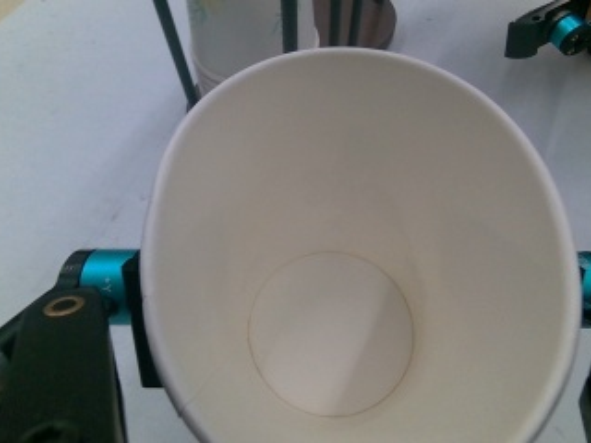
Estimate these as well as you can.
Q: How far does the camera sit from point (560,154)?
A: 248 mm
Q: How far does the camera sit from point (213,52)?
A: 196 mm
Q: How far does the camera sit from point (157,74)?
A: 294 mm
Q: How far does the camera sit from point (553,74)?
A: 284 mm
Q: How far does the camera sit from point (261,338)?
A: 113 mm
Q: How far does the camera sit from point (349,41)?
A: 277 mm
